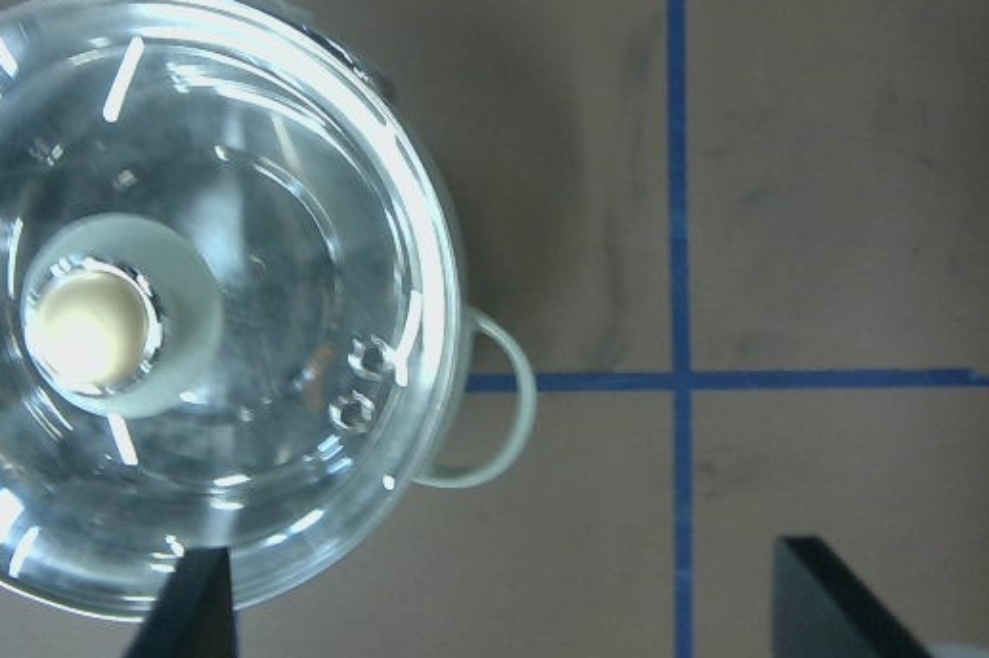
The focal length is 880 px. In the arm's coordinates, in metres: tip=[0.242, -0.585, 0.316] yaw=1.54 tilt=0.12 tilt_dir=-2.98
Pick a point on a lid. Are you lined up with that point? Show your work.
Lid: at (150, 301)
Where the gripper would land: (469, 358)
Offset right in the picture ~ -0.108 m
Offset up in the picture ~ 0.042 m
Picture right, in the arm's axes = (cos(yaw), sin(yaw)) = (cos(1.54), sin(1.54)) = (0.031, 1.000)
Picture up, in the arm's axes = (-sin(yaw), cos(yaw)) = (-1.000, 0.031)
Move = offset right * picture right + offset up * picture up = -0.108 * (0.031, 1.000) + 0.042 * (-1.000, 0.031) = (-0.045, -0.107) m
Target = tip + move = (0.242, -0.585) + (-0.045, -0.107) = (0.197, -0.692) m
Distance to move = sqrt((-0.045)**2 + (-0.107)**2) = 0.116 m
Lined up (within 0.02 m)? 0.116 >= 0.02, so no
